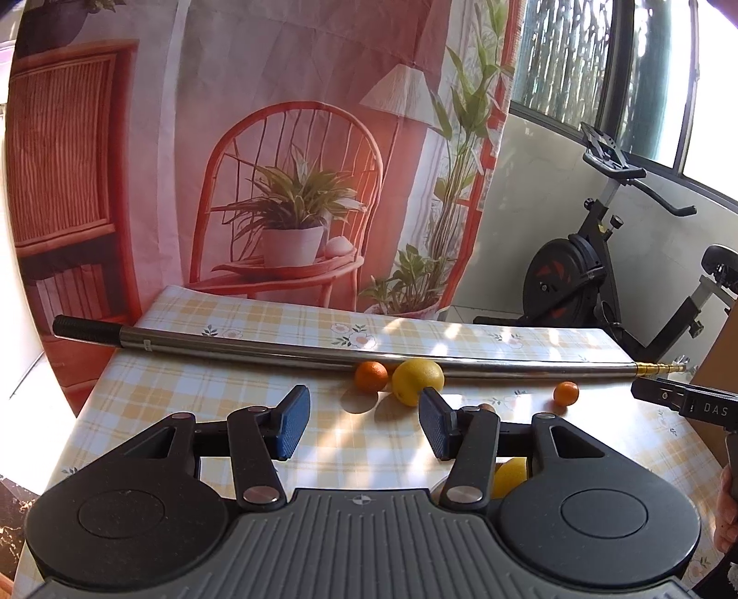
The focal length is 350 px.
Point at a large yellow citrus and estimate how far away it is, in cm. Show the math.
Pixel: (413, 375)
Edge pixels: (394, 393), (439, 366)
Size in the image = √((439 - 394)² + (393 - 366)²) = 52 px
Real size ≈ 5.9 cm
Depth = focal length × real size / size in the image = 350 × 5.9 / 52 = 39.7 cm
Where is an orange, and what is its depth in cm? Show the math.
Pixel: (370, 377)
Edge pixels: (354, 376), (389, 376)
Size in the image = 389 - 354 = 35 px
Real size ≈ 3.9 cm
Depth = focal length × real size / size in the image = 350 × 3.9 / 35 = 39.0 cm
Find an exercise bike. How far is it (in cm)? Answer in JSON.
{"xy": [570, 288], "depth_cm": 119.1}
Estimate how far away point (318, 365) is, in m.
0.40
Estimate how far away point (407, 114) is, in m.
0.67
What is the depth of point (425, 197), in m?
0.87
